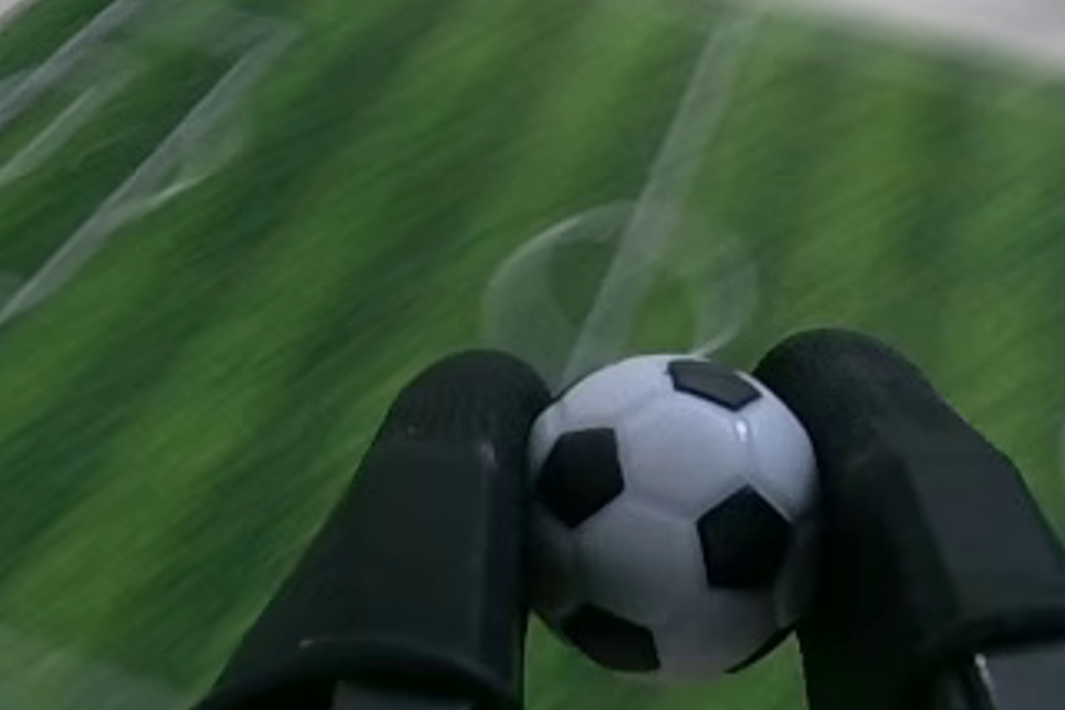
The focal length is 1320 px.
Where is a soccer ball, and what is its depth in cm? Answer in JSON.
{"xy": [668, 515], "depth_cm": 8.0}
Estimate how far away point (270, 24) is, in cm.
25.4
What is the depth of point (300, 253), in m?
0.204
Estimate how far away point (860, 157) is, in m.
0.231
